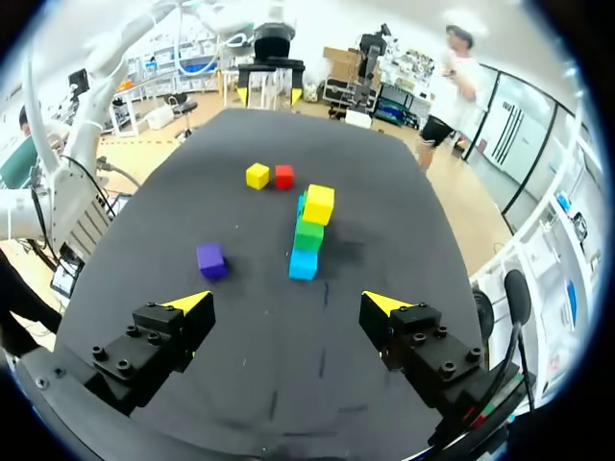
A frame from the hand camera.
**Question:** Tell me how wide the yellow cube at column 321, row 197 is. (in cm) Roughly is fine.
**Answer:** 3 centimeters

**Question:** Let me know the length of the yellow cube at column 321, row 197. (in cm) Roughly is fine.
**Answer:** 4 centimeters

**Question:** Who's farther from the camera here, the small red cube at column 284, row 173 or the yellow cube at column 321, row 197?
**Answer:** the small red cube

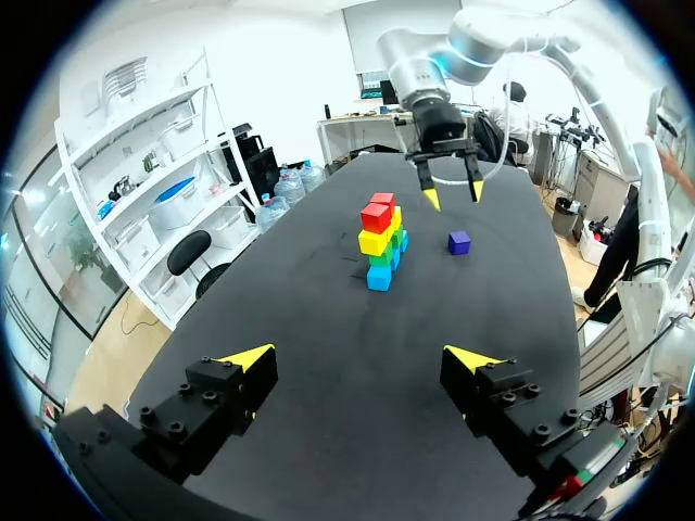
**Question:** Tell me how wide the red cube at column 375, row 216 is. (in cm) Roughly is fine.
**Answer:** 4 centimeters

**Question:** Who's farther from the camera here, the yellow cube at column 373, row 243 or the purple cube at column 459, row 241?
**Answer:** the purple cube

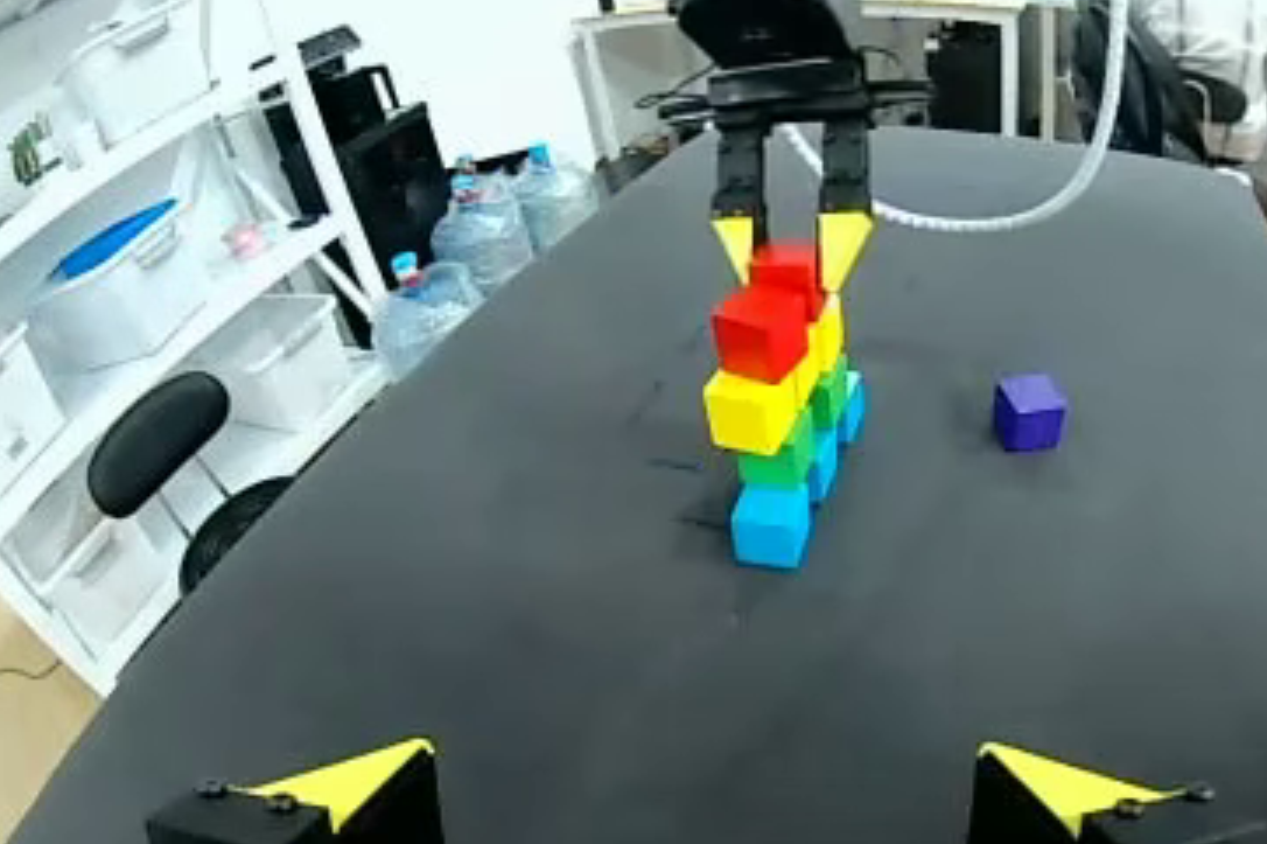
**Question:** Who's farther from the camera here, the purple cube at column 1030, row 407 or the yellow cube at column 750, row 414?
**Answer:** the purple cube

